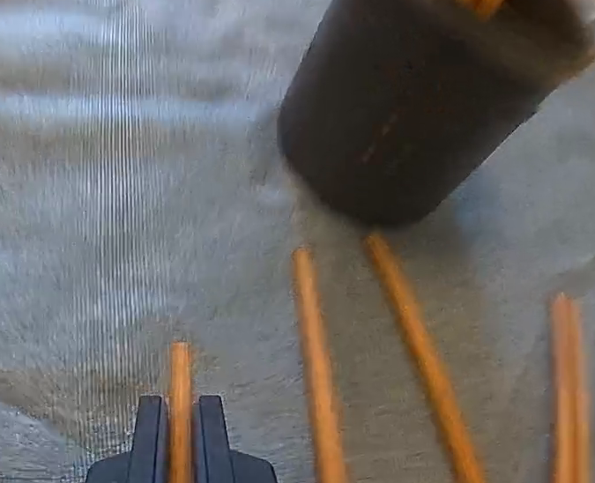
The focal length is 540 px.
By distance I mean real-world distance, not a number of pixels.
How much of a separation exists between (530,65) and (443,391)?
10.7 centimetres

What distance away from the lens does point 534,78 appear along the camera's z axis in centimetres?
13.6

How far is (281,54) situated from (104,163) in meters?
0.10

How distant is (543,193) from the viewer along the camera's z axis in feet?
0.84

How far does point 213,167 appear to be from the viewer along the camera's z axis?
19.3cm

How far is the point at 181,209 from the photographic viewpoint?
0.590ft

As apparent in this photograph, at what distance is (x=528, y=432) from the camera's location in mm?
187

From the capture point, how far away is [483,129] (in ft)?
0.51

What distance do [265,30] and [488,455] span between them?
204mm

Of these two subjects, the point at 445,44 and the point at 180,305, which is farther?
the point at 180,305

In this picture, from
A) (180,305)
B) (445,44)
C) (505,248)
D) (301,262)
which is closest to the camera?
(445,44)

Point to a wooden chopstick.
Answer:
(180, 381)

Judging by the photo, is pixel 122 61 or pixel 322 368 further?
pixel 122 61

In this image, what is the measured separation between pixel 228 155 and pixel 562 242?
0.548 ft

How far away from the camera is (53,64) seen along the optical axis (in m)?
0.19

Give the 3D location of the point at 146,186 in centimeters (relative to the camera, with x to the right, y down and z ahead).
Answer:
(-5.1, -1.9, 17.9)

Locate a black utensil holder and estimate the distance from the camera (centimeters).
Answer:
(423, 92), 14.7 centimeters

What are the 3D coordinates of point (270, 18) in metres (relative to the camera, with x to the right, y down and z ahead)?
(-0.010, -0.108, 0.249)

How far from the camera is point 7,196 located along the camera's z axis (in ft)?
0.52
